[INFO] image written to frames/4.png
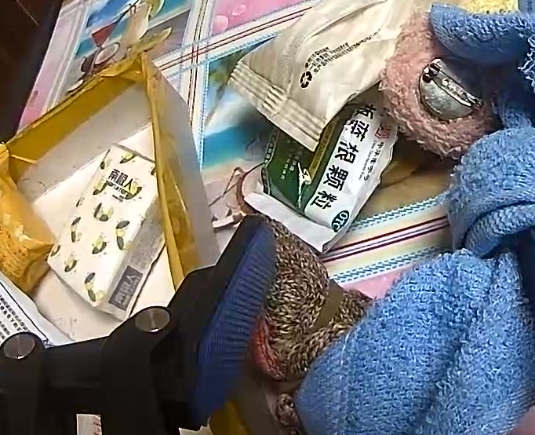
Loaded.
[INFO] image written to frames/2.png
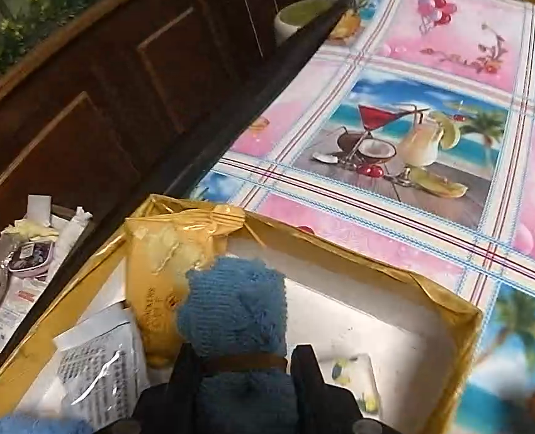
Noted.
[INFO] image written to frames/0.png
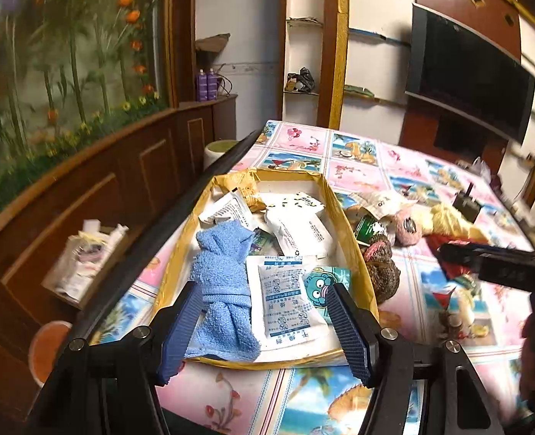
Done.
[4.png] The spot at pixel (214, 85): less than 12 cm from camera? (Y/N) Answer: N
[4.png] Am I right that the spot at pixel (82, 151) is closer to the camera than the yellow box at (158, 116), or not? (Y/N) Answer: N
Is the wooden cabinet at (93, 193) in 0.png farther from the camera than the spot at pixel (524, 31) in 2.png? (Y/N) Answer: Y
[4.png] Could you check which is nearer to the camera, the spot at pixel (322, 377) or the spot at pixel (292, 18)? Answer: the spot at pixel (322, 377)
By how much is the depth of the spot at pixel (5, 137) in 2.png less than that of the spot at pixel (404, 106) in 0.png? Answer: 68.5 cm
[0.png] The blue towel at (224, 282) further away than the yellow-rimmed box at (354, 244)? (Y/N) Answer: N
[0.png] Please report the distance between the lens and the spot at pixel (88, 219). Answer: 75.2 cm
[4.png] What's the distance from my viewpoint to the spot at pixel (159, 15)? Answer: 33.4 cm
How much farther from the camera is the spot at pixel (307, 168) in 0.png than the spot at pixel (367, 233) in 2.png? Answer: 28.3 cm
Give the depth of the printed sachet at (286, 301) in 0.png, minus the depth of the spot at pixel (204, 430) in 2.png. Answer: 10.0 cm
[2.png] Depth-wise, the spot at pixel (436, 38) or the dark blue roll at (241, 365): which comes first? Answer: the dark blue roll at (241, 365)
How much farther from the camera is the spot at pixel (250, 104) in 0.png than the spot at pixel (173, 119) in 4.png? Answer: 143.8 cm
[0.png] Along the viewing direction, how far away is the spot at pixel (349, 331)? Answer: 8.1 cm
